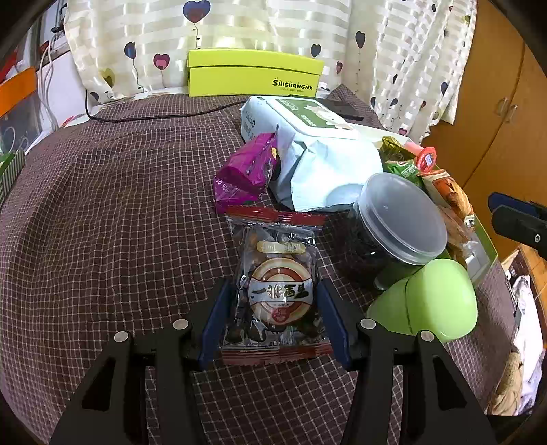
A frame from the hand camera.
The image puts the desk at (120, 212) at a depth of 141 mm.
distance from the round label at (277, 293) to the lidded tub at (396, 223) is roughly 76 mm
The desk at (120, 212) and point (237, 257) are 108 mm apart.
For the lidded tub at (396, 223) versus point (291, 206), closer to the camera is the lidded tub at (396, 223).
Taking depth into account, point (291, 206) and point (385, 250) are 76 mm apart.
